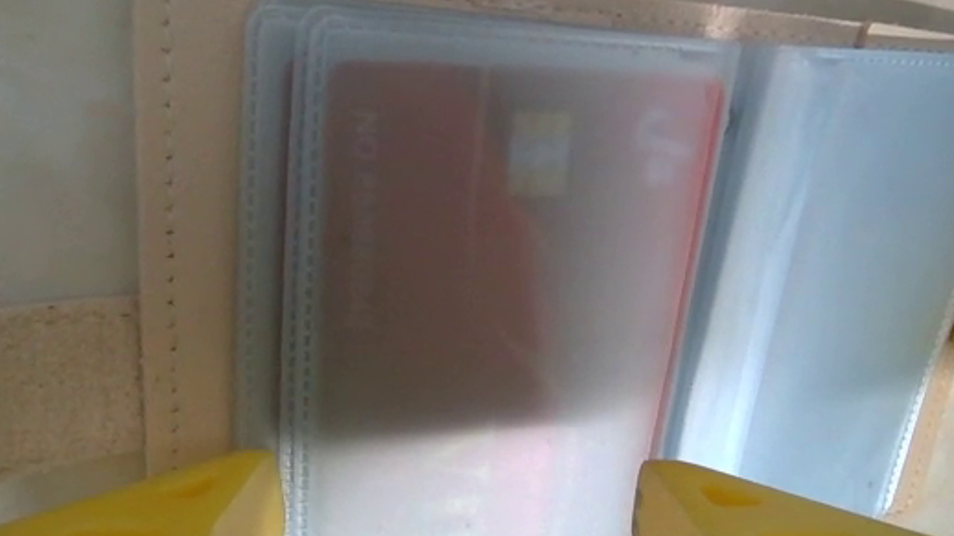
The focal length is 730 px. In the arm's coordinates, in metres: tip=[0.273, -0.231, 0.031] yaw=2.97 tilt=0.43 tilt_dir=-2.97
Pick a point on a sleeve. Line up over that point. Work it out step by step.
Sleeve: at (306, 387)
Spot straight below the gripper: (430, 447)
Offset right in the picture ≈ -0.016 m
Offset up in the picture ≈ 0.012 m
Picture right, in the arm's axes = (cos(yaw), sin(yaw)) = (cos(2.97), sin(2.97)) = (-0.985, 0.171)
Picture up, in the arm's axes = (-sin(yaw), cos(yaw)) = (-0.171, -0.985)
Move = offset right × picture right + offset up × picture up = -0.016 × (-0.985, 0.171) + 0.012 × (-0.171, -0.985) = (0.014, -0.015) m
Goal = tip + move = (0.273, -0.231) + (0.014, -0.015) = (0.287, -0.246) m
Length of the move = √(0.014² + (-0.015)²) = 0.021 m
Lined up to begin with (within 0.02 m)? 0.021 ≥ 0.02, so no
